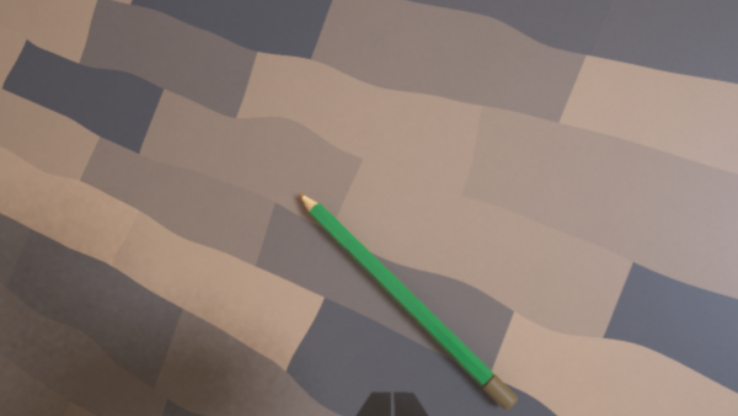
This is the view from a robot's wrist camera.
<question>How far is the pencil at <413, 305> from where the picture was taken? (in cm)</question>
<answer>23.2 cm.</answer>
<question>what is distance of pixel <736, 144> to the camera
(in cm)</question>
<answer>20.7 cm.</answer>
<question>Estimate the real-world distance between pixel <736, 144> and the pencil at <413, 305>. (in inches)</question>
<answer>6.3 in.</answer>
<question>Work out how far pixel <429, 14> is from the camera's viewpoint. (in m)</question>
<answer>0.256 m.</answer>
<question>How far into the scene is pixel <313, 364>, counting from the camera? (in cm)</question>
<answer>25.3 cm.</answer>
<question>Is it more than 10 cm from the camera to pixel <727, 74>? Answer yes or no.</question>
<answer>Yes.</answer>
